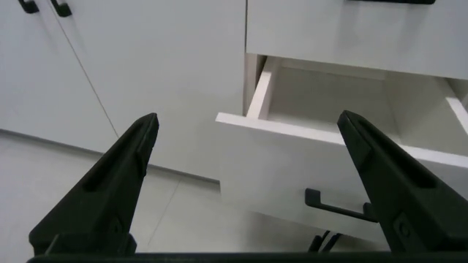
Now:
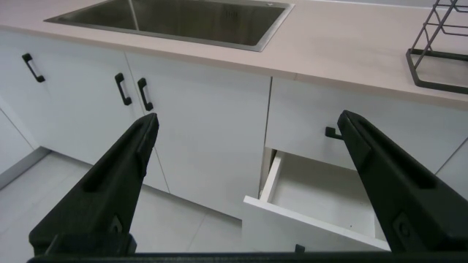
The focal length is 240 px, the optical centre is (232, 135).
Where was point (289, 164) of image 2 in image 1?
[282, 97]
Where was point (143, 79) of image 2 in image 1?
out of view
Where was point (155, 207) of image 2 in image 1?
hidden
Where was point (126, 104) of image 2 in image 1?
[28, 11]
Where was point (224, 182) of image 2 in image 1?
[194, 128]
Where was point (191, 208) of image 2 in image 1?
[161, 178]
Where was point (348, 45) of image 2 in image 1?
out of view
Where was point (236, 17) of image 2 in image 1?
out of view
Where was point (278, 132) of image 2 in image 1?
[264, 18]
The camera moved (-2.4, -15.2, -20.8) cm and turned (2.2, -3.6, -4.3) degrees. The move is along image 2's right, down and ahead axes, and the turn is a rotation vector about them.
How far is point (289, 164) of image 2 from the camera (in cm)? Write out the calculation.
Match in image 1: (282, 97)
Lens distortion: small
Without the rotation = (282, 97) rotated by (-2.2, 3.6, 4.3) degrees = (300, 110)
Parallax in y = 110 - 164 = -54 px
Pixels from centre = 110 - 135 = -25 px
Depth = (focal length * move down - pixels from centre * move ahead) / parallax = (240 * (-15.2) - (-25) * (-20.8)) / (-54) = (-3648 - 520) / (-54) = -4168 / (-54) = 77.2 cm
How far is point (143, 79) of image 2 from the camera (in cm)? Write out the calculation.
Match in image 1: out of view, so can't triangulate
Depth ≈ 60.8 cm
